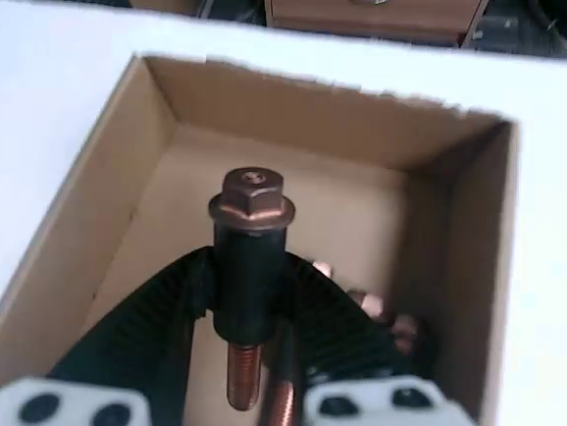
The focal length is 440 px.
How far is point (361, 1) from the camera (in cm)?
116.3
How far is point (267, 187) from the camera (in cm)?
11.8
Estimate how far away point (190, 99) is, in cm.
22.3
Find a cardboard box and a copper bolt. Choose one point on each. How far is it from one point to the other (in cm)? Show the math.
Cardboard box: pixel (400, 185), depth ~ 21.7 cm
Copper bolt: pixel (243, 358), depth ~ 14.2 cm
Offset in the image plane ~ 9.4 cm
Depth offset = 21.7 - 14.2 = 7.5 cm
Straight-line distance = sqrt(offset in the image plane**2 + depth offset**2) = sqrt(9.4**2 + 7.5**2) = 12.0 cm
